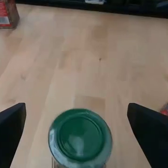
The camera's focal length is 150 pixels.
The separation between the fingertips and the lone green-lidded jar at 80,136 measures 1.7 centimetres.
